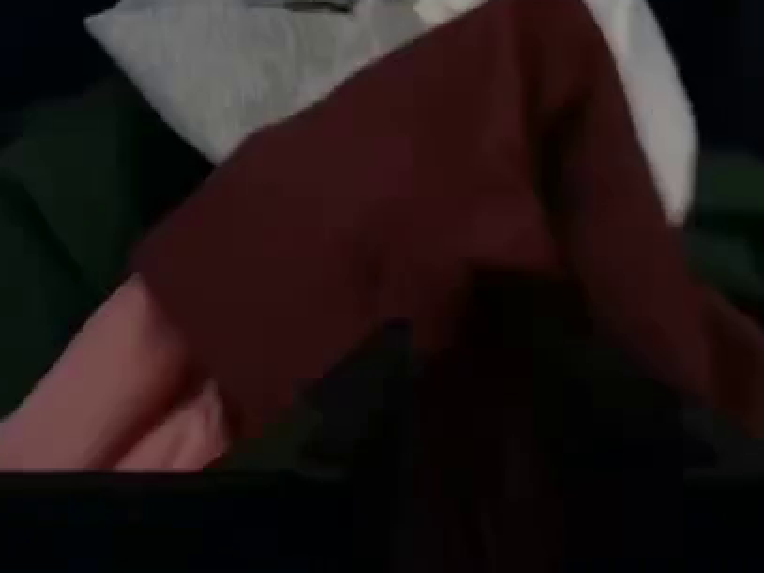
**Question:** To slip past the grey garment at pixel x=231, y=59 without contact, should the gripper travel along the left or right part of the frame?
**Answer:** right

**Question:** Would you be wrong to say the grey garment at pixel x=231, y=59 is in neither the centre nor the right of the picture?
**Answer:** no

